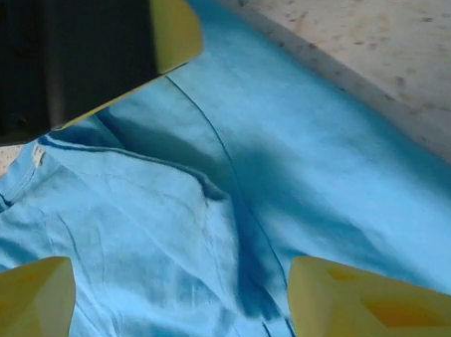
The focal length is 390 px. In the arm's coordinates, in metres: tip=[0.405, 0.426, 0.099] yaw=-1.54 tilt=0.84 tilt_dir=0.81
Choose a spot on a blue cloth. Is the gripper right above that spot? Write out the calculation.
Blue cloth: pixel (238, 166)
Going straight down, the gripper lands at: (299, 232)
Offset right in the image ≈ -0.025 m
Offset up in the image ≈ 0.026 m
Image right, in the arm's axes = (cos(yaw), sin(yaw)) = (cos(-1.54), sin(-1.54)) = (0.031, -1.000)
Image up, in the arm's axes = (-sin(yaw), cos(yaw)) = (1.000, 0.031)
Move = offset right · image right + offset up · image up = -0.025 · (0.031, -1.000) + 0.026 · (1.000, 0.031) = (0.025, 0.026) m
Target = tip + move = (0.405, 0.426) + (0.025, 0.026) = (0.430, 0.452) m
Length of the move = √(0.025² + 0.026²) = 0.036 m
Lined up (within 0.02 m)? 0.036 ≥ 0.02, so no
